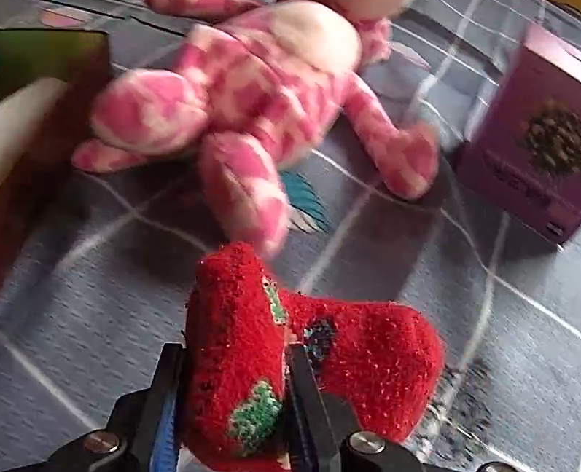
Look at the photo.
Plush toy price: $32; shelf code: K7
Input: How do the red sock at (364, 360) and pixel (296, 118) compare, which is closer to the camera?
Output: The red sock at (364, 360)
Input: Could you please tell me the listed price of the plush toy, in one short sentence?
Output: The plush toy is priced at $32.
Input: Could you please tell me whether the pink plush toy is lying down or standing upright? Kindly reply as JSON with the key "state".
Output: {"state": "lying down"}
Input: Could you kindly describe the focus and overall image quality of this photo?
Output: Somewhat blurry, with low detail
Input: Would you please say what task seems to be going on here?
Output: Picking up a red fabric item
Input: what is distance of pixel (4, 203) to the camera
[cm]
Output: 17.9 centimetres
Input: how much further back is pixel (566, 288) compared to pixel (385, 464)
[cm]
Output: 19.8 centimetres
